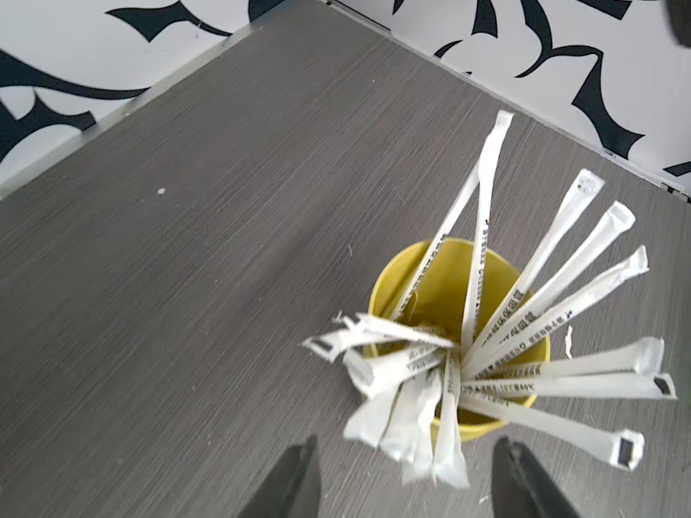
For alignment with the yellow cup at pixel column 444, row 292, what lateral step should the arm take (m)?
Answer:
right 0.036 metres
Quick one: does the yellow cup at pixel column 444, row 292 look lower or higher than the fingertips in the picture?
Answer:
higher
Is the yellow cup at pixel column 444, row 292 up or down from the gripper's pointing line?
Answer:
down
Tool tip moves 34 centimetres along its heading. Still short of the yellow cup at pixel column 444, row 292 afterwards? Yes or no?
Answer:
no
